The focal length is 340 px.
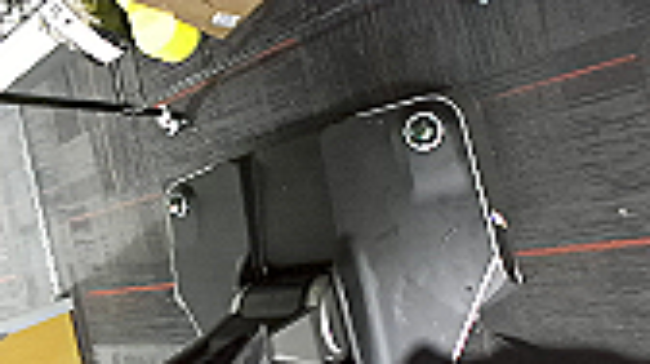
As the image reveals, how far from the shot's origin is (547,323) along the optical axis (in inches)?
27.96

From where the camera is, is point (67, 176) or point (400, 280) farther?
point (67, 176)

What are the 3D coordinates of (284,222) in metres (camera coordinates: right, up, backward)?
(-0.060, -0.072, -0.646)

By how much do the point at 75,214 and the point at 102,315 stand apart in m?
0.45

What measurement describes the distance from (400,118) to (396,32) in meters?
0.36

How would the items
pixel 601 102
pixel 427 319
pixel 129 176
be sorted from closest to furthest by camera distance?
pixel 427 319
pixel 601 102
pixel 129 176

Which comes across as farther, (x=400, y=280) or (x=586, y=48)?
(x=586, y=48)

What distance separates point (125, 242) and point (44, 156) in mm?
616

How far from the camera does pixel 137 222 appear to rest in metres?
1.26

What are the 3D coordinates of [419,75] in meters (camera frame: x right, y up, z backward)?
(0.235, 0.248, -0.762)

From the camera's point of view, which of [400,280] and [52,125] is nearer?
[400,280]

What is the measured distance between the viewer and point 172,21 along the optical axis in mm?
623

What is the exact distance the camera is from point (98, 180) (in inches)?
52.78

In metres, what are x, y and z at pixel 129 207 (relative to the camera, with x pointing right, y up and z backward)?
(-0.703, -0.083, -1.272)

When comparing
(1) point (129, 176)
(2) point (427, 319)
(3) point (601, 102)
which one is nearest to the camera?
(2) point (427, 319)

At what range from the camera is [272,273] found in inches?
25.22

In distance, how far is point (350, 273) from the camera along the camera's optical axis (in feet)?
1.73

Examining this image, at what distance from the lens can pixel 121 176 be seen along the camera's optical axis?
1273 mm

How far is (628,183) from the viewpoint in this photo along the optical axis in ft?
2.04

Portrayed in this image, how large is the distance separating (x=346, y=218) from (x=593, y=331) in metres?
0.58

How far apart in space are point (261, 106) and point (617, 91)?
2.591 ft

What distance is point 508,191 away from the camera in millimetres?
712

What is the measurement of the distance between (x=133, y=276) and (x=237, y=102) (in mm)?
833
